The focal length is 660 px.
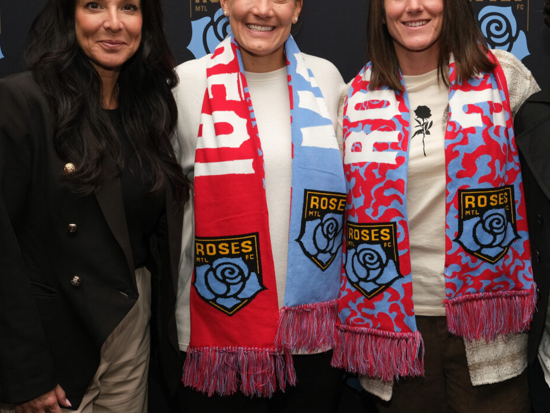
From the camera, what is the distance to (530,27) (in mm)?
2344

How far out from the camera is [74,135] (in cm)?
171

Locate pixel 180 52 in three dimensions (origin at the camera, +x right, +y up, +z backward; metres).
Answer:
(-0.36, 0.59, -2.52)

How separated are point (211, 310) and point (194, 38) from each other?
110 cm

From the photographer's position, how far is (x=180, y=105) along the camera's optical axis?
2002 millimetres

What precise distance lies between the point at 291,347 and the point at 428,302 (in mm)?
412

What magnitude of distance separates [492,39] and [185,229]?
4.40 feet

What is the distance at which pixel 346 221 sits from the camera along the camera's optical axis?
78.3 inches

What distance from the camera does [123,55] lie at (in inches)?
70.7

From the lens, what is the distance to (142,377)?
77.7 inches

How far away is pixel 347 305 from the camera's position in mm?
1967

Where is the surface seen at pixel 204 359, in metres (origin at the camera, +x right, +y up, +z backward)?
(-0.20, -0.43, -1.92)

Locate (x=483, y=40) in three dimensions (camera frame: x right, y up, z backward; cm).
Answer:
(65, 52, -196)

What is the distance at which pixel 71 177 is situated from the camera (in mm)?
1670

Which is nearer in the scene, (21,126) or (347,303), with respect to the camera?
(21,126)

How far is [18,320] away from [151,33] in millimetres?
837

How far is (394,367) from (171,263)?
2.29ft

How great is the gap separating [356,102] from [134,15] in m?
0.68

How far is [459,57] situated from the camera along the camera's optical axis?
187 centimetres
